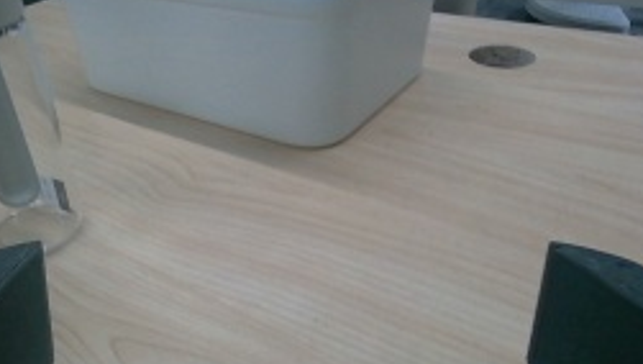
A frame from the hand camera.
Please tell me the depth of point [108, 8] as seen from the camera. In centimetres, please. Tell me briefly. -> Relative to the camera, point [108, 8] sits at a depth of 37.6 centimetres.
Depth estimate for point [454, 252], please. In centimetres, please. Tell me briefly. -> Point [454, 252] appears at a camera distance of 27.2 centimetres.
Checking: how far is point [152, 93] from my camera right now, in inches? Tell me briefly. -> Point [152, 93] is at a depth of 15.7 inches.
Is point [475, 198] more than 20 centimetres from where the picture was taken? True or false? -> True
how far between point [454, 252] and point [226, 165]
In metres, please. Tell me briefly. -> The actual distance between point [454, 252] and point [226, 165] is close to 0.144 metres.
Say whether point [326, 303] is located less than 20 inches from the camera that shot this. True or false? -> True
